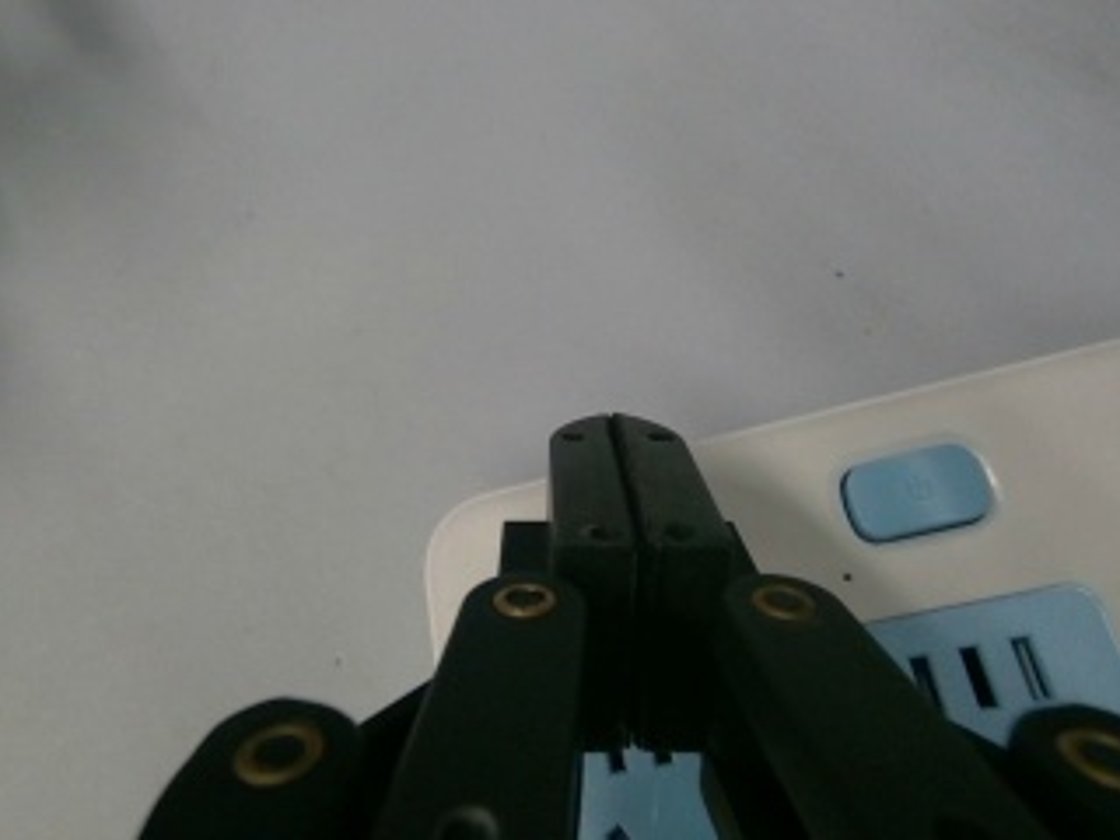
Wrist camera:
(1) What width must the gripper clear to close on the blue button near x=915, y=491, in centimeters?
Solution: The blue button near x=915, y=491: about 1.1 centimeters.
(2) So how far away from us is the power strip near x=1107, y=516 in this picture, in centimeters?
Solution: Maybe 9.9 centimeters.
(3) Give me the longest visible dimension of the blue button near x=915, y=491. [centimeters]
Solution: 1.8 centimeters.
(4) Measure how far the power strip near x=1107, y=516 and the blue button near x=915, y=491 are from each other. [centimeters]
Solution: Looks like 2.3 centimeters.
